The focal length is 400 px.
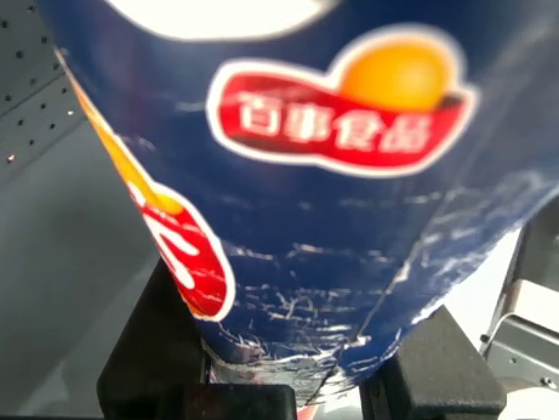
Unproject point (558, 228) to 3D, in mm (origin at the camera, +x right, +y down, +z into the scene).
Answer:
(310, 21, 470)

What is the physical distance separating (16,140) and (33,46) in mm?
78

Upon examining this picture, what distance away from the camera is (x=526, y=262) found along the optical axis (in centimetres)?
45.1

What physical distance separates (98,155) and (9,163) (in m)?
0.07

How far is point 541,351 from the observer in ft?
1.31

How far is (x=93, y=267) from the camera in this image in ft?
0.94

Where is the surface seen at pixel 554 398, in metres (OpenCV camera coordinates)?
(0.247, 0.171, 0.376)

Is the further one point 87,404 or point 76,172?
point 76,172

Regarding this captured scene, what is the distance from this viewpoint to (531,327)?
0.41 meters

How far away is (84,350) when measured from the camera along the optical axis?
0.25 m

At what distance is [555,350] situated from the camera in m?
0.40

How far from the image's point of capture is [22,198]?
30.8 centimetres

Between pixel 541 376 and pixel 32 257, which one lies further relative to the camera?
pixel 541 376

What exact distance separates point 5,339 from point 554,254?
0.52 metres

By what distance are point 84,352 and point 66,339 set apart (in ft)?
0.05

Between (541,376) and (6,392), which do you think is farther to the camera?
(541,376)

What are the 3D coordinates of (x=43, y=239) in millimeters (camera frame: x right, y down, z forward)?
(-183, 23, 291)

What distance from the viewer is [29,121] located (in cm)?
32.0

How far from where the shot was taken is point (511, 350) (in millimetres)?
411

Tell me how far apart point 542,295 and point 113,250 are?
1.370 ft

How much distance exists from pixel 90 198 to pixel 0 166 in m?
0.08
